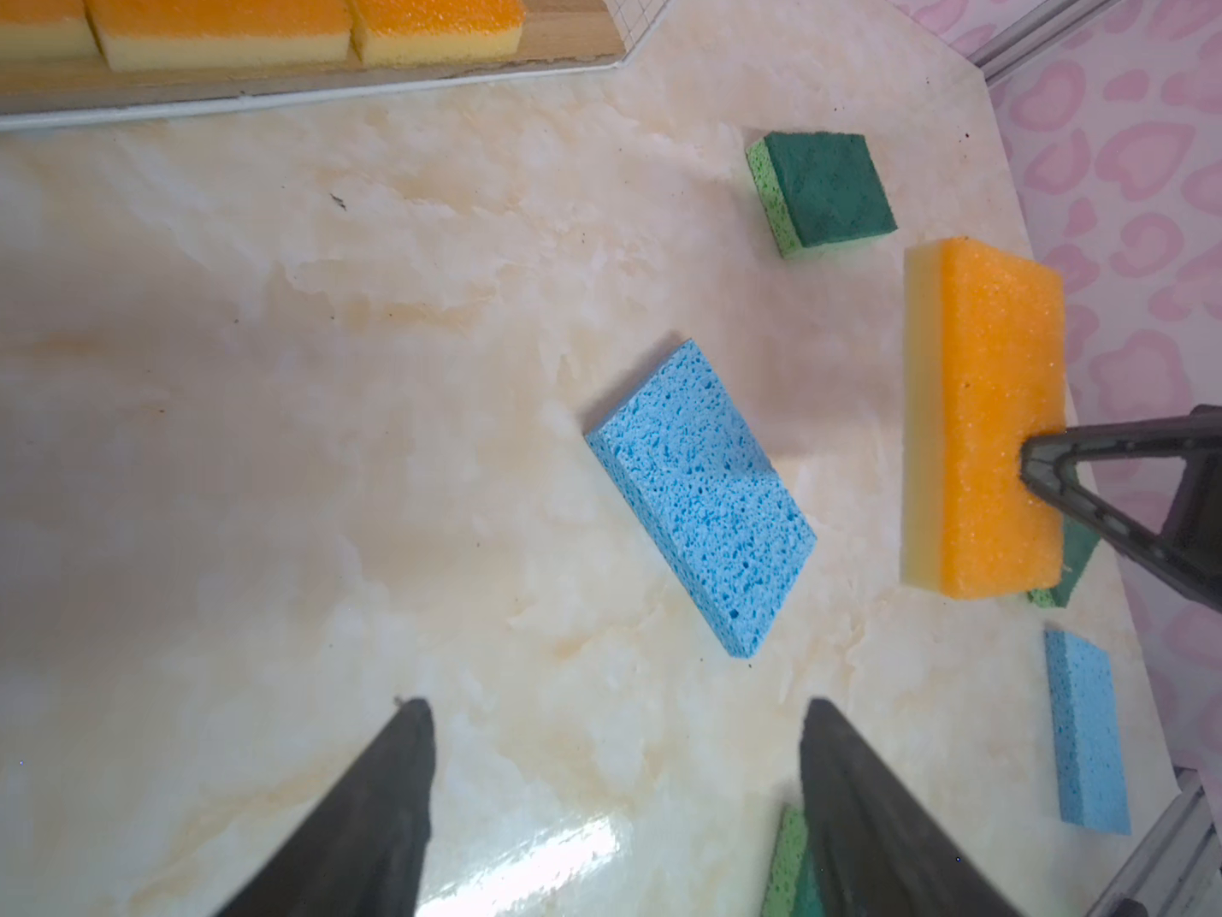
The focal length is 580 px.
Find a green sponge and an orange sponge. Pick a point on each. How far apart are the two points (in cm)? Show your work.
Green sponge: pixel (815, 177), depth ~ 36.7 cm
Orange sponge: pixel (986, 302), depth ~ 21.5 cm
Offset across the image ~ 10.0 cm
Depth offset = 36.7 - 21.5 = 15.2 cm
Straight-line distance = sqrt(offset across the image**2 + depth offset**2) = sqrt(10.0**2 + 15.2**2) = 18.2 cm
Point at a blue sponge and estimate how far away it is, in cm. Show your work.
Pixel: (683, 458)
Opposite edges: (639, 389), (782, 604)
Size in pixels = sqrt((782 - 639)**2 + (604 - 389)**2) = 258 px
Physical size ~ 11.8 cm
Distance = focal length * physical size / size in pixels = 580 * 11.8 / 258 = 26.5 cm
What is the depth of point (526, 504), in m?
0.228
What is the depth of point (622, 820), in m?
0.220
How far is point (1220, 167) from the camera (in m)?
0.542
